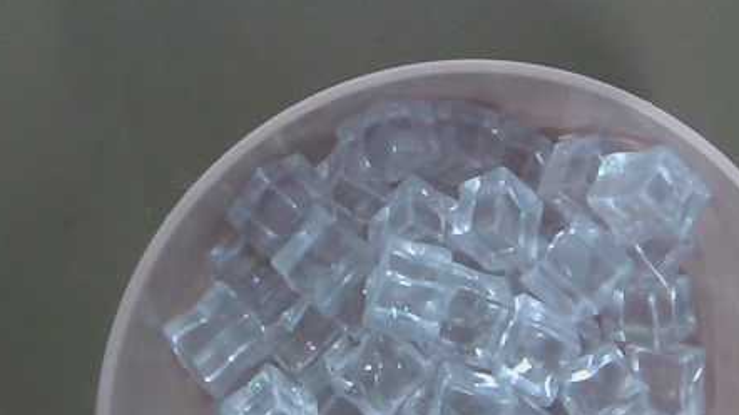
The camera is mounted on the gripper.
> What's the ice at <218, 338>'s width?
I'd estimate 25 millimeters.
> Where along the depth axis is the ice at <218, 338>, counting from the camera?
Looks like 238 millimeters.
